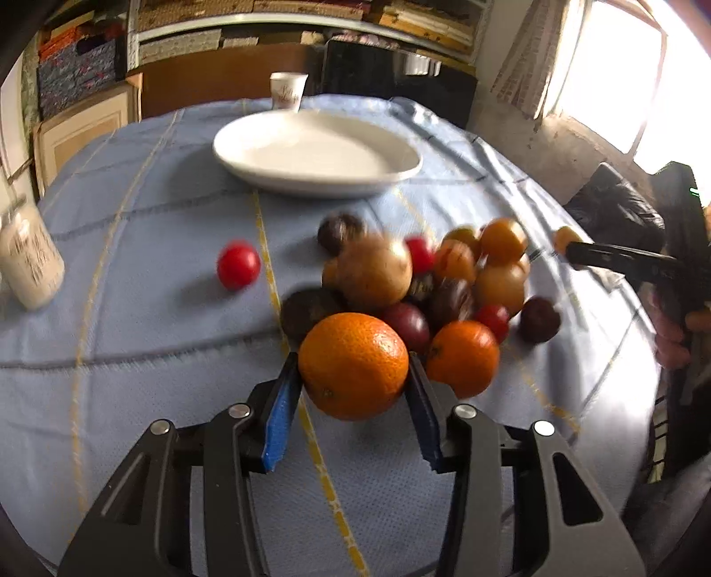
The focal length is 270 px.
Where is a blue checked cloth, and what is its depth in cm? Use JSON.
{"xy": [141, 337], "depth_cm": 14.2}
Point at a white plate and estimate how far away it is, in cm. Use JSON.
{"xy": [307, 153], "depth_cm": 32.5}
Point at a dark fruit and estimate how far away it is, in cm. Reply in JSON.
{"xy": [539, 323], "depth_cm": 17.7}
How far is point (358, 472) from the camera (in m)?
0.119
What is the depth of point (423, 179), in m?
0.343
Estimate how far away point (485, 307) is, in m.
0.180
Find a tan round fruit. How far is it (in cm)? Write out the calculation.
Position in the image: (373, 271)
Edges: (373, 235), (373, 310)
Size in the image = 310 − 235 = 75 px
Physical size ≈ 4.3 cm
Depth = focal length × physical size ÷ size in the image = 270 × 4.3 ÷ 75 = 15.5 cm
